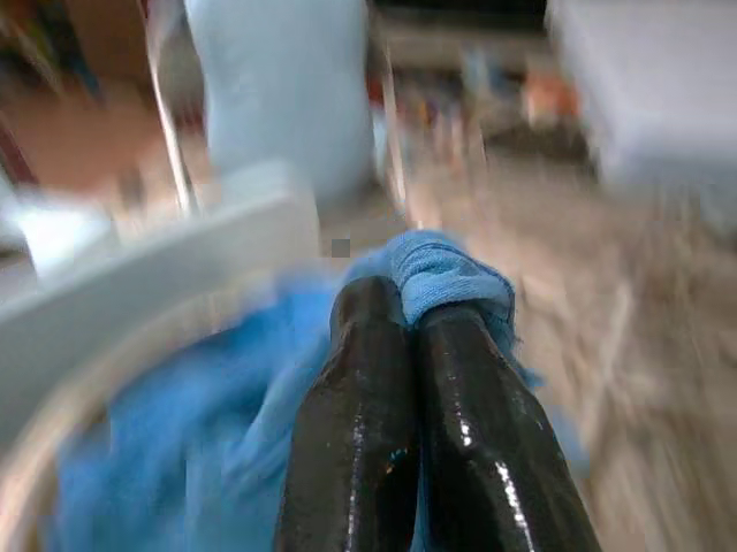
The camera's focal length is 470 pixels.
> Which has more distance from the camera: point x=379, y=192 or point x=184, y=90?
point x=379, y=192
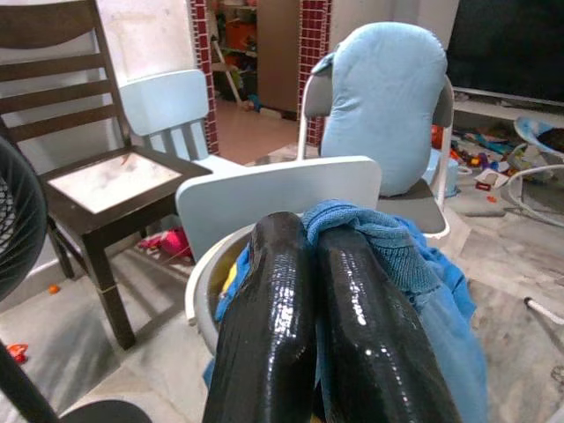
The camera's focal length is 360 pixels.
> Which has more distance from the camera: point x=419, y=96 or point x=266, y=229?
point x=419, y=96
